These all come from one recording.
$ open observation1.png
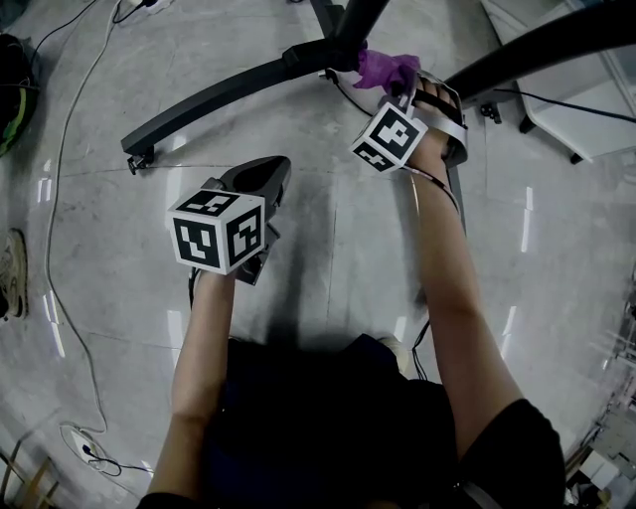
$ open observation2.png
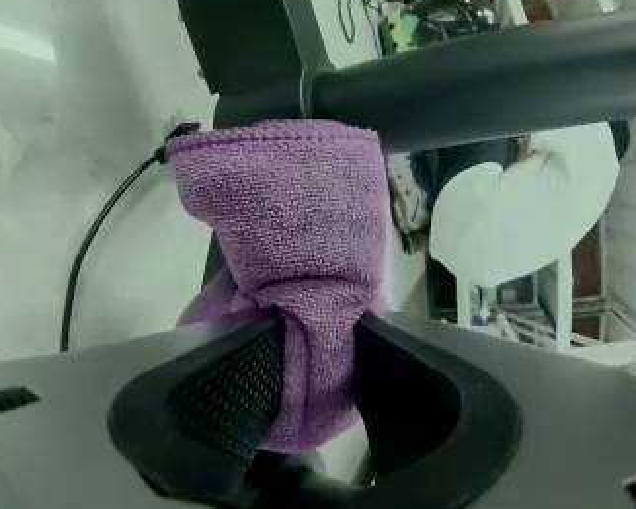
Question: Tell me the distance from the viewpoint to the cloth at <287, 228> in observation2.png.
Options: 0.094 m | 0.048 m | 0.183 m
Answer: 0.094 m

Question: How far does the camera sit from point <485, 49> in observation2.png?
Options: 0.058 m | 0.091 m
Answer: 0.091 m

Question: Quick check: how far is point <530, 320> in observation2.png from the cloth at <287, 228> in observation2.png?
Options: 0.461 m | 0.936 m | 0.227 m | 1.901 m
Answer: 1.901 m

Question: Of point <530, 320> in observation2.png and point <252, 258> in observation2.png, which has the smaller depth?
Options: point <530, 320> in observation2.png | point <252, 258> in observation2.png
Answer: point <252, 258> in observation2.png

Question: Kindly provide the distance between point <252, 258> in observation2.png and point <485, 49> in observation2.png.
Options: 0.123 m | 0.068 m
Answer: 0.123 m

